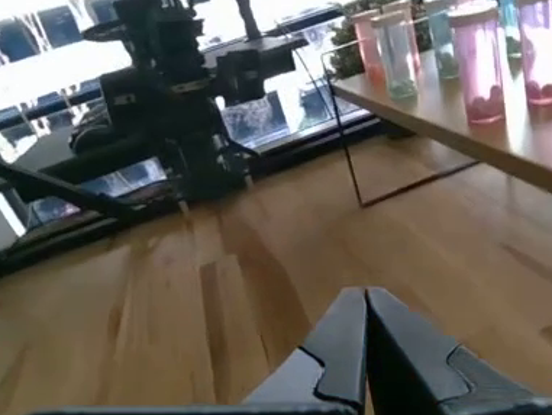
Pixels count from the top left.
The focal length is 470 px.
| object length the pink bottle at x=475, y=19 | 7 cm |
| width of the pink bottle at x=475, y=19 | 2 cm |
| the pink bottle at x=475, y=19 depth value | 24 cm |
